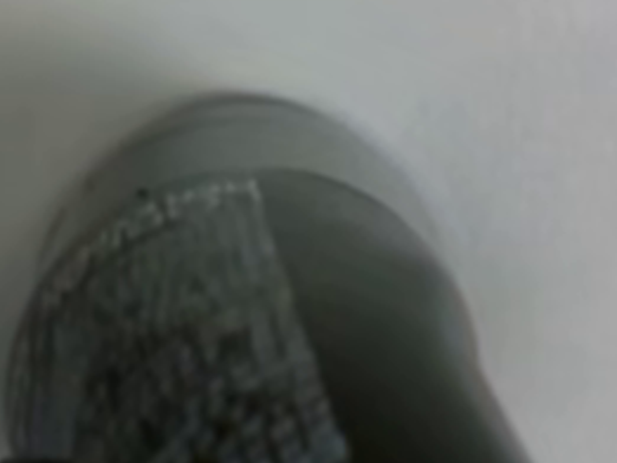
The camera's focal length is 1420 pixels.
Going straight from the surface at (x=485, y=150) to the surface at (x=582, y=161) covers 11 millimetres.
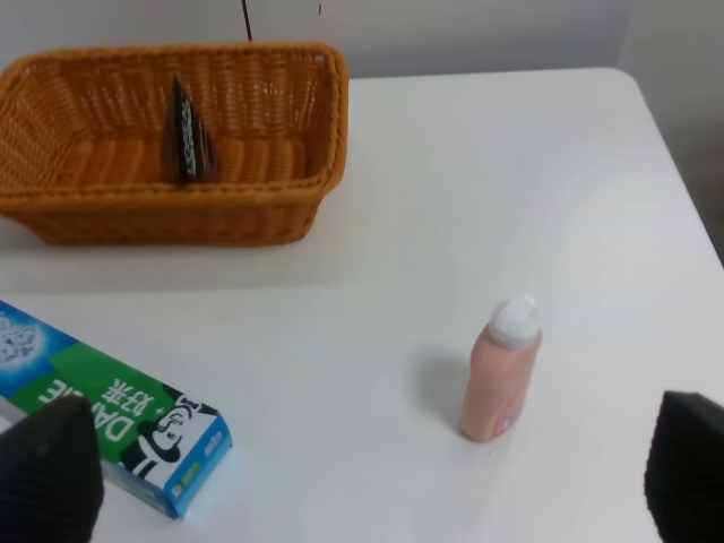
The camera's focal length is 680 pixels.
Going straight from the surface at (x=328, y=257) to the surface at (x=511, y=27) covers 346 millimetres.
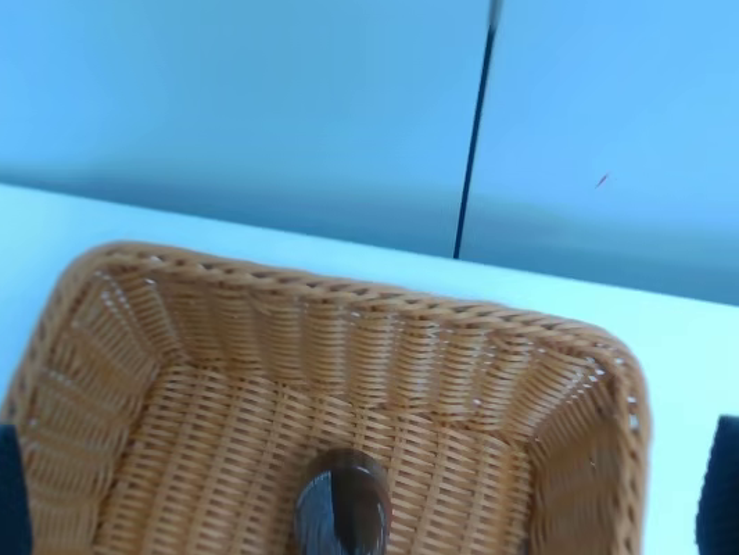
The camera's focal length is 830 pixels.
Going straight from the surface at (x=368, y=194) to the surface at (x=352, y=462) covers 176 millimetres.
